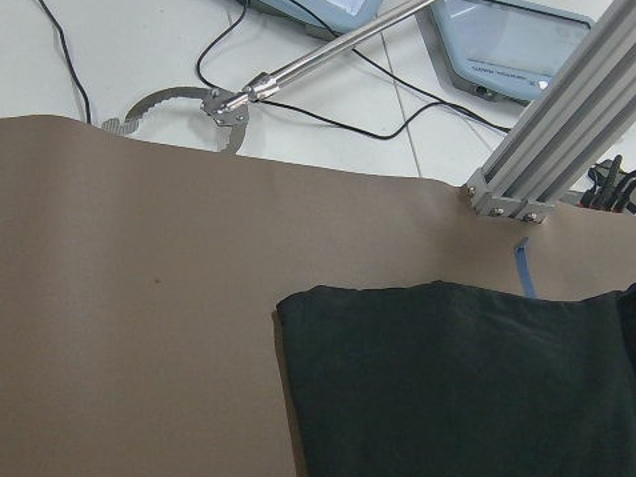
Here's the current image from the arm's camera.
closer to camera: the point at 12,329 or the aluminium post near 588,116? The point at 12,329.
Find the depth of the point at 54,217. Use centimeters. 37.8 cm.
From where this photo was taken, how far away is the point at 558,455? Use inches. 15.6 in.
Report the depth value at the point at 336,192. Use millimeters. 472 mm.
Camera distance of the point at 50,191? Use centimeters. 38.8 cm.
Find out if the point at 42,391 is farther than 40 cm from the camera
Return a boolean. False
